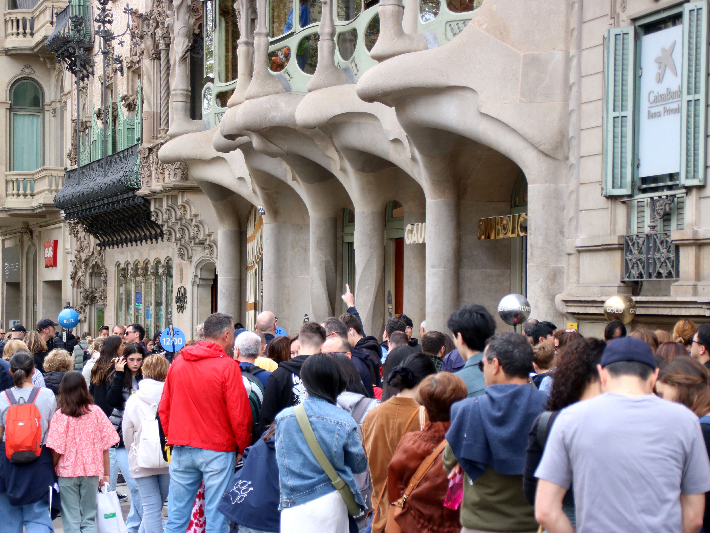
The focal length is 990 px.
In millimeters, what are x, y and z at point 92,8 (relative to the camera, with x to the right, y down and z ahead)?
(-7143, -7026, 26891)

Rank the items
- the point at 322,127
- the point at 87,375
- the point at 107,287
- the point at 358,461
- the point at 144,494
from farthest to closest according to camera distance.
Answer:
the point at 107,287 → the point at 322,127 → the point at 87,375 → the point at 144,494 → the point at 358,461

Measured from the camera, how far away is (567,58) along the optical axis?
10.9 meters

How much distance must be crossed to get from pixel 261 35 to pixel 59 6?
16.4 metres

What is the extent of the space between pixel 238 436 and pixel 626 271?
528 centimetres

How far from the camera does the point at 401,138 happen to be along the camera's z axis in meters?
12.9

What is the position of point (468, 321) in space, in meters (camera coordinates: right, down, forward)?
(0.58, 0.28, 4.97)

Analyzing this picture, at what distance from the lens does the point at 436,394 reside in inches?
175

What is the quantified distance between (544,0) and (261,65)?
5986 millimetres

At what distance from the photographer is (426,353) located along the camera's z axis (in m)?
6.46

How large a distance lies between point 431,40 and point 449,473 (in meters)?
8.59

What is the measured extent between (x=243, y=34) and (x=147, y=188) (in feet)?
19.7

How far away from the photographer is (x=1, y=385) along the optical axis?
699 centimetres

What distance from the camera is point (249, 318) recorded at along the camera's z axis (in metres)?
20.0

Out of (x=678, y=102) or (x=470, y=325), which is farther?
(x=678, y=102)

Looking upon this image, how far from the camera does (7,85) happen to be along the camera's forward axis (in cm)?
3189

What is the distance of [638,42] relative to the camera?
999cm

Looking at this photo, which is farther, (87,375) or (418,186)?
(418,186)

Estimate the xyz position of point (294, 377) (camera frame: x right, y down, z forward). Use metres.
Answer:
(-0.36, 0.66, 5.89)

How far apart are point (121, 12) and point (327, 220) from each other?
12.1 metres

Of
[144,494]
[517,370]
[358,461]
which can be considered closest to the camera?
[517,370]

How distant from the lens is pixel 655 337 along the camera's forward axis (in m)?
6.21
